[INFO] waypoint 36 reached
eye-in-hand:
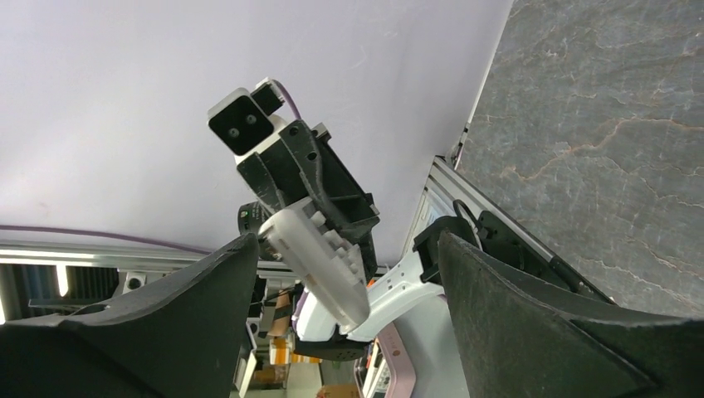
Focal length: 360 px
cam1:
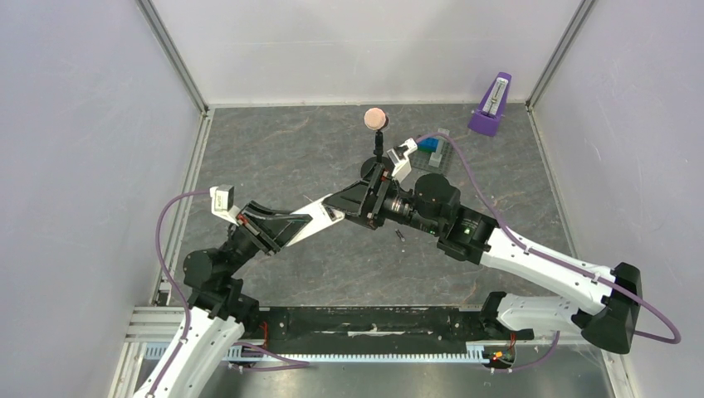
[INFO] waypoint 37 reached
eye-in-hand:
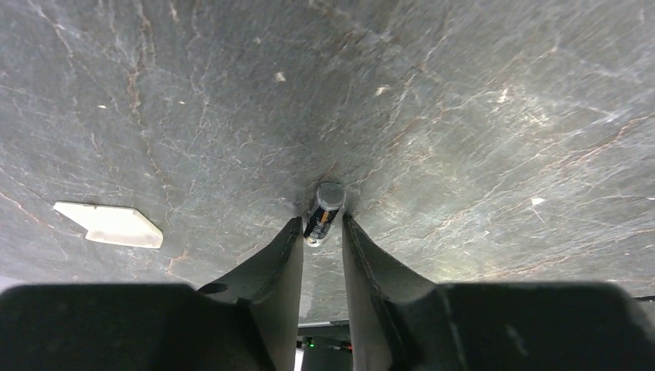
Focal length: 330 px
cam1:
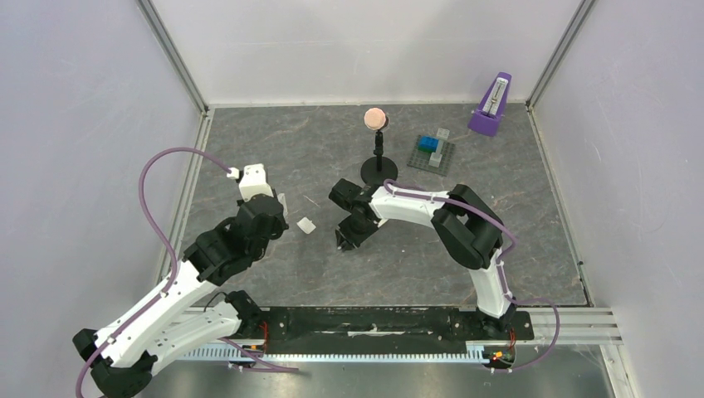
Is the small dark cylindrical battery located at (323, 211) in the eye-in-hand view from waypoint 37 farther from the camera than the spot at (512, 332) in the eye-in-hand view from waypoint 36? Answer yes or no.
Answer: Yes
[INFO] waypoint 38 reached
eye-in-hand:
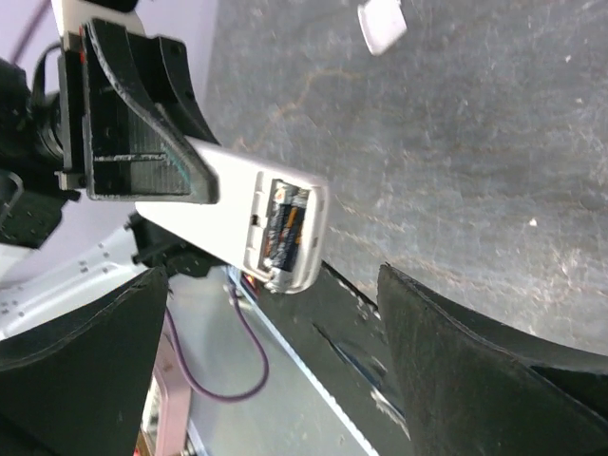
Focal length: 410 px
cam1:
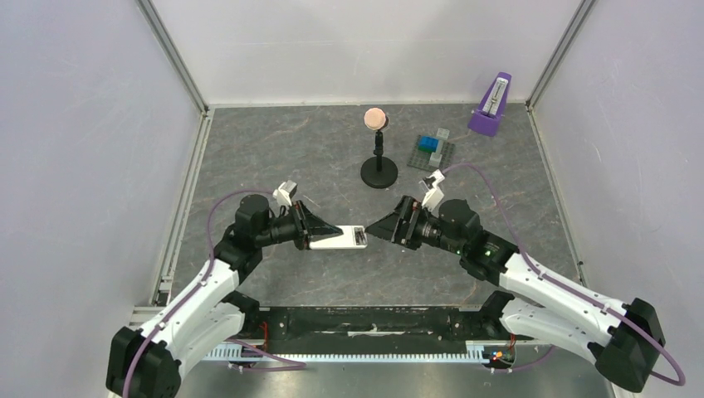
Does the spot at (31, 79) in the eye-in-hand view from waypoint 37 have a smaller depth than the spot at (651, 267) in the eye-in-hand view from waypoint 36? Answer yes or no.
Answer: Yes
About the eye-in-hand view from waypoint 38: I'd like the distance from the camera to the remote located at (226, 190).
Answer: 7.7 inches
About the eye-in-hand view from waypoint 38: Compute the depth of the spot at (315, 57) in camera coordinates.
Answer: 16.8 inches
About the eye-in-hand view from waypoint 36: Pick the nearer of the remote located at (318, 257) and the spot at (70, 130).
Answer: The remote located at (318, 257)
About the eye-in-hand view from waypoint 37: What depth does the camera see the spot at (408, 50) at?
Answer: 2.9 inches
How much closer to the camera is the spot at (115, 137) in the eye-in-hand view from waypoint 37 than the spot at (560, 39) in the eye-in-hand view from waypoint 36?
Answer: 13.9 inches
